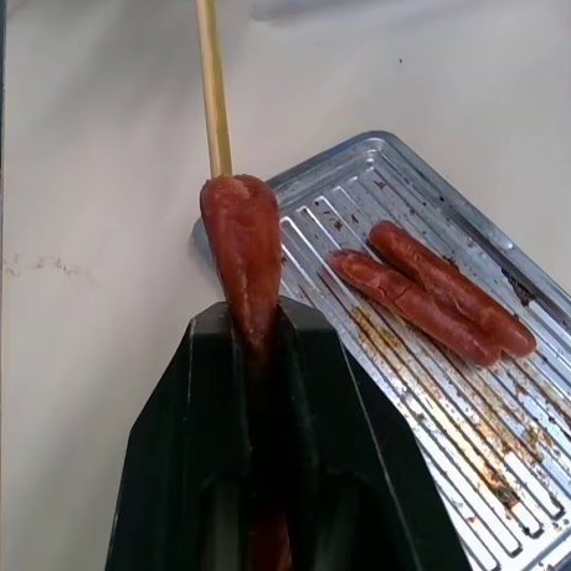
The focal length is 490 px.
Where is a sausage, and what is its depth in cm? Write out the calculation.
Position in the image: (427, 269)
Endpoints: (373, 226), (531, 351)
Apparent span = √((531 − 373)² + (351 − 226)²) = 201 px
Real span ≈ 9.2 cm
Distance = focal length × real span / apparent span = 490 × 9.2 / 201 = 22.4 cm
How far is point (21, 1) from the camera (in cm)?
35.9
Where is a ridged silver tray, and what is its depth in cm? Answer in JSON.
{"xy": [526, 440], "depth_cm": 21.8}
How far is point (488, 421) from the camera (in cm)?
22.2
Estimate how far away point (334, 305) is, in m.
0.247
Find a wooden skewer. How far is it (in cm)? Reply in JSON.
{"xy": [212, 71], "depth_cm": 11.9}
